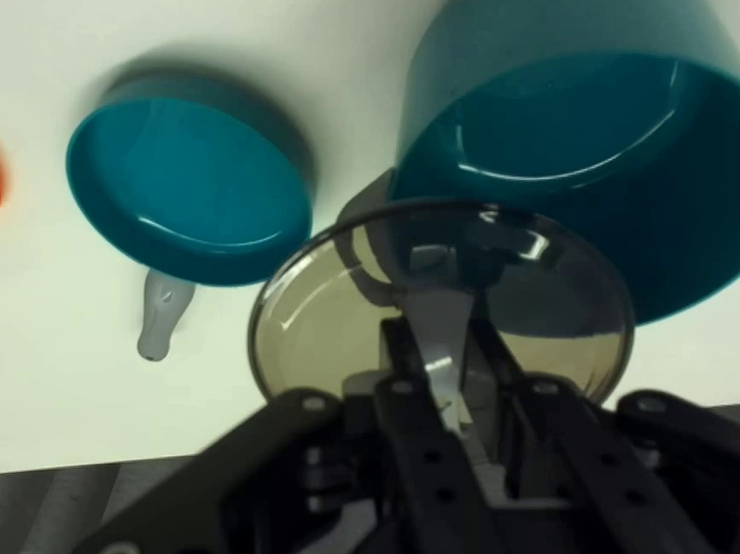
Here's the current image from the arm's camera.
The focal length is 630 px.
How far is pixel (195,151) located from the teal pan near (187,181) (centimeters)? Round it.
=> 2 centimeters
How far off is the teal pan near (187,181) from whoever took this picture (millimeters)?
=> 301 millimeters
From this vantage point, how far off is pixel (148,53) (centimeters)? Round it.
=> 25 centimeters
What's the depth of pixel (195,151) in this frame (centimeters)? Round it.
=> 29 centimeters
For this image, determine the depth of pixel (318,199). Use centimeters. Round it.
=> 30 centimeters
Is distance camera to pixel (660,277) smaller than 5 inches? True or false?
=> false
